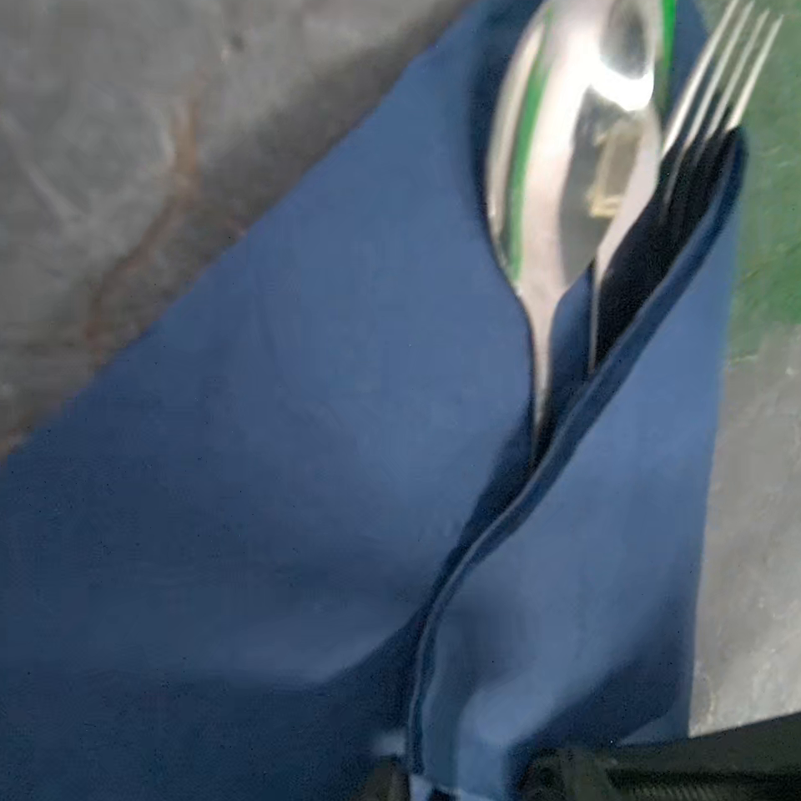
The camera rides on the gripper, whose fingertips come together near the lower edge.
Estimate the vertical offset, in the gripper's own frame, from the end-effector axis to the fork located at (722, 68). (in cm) 10.6 up
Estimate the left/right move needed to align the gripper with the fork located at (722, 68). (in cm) 6.1 to the right
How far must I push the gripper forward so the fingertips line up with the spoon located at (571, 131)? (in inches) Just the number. 1.7
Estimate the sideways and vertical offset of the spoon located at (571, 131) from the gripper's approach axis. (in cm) 1.7 to the right, 9.2 up
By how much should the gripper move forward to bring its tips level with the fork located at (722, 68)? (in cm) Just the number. 9.6
